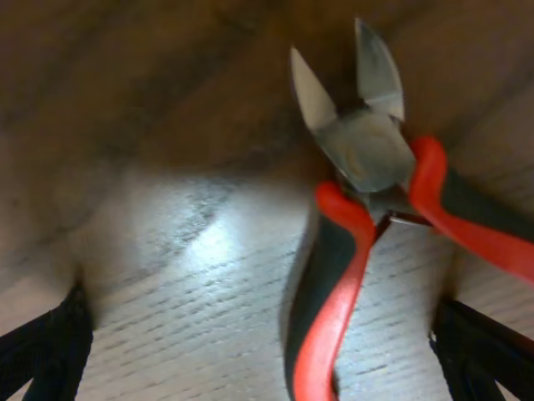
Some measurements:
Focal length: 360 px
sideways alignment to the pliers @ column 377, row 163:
Right by 2.1 cm
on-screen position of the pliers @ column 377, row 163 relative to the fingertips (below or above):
Above
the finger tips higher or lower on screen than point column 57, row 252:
Lower
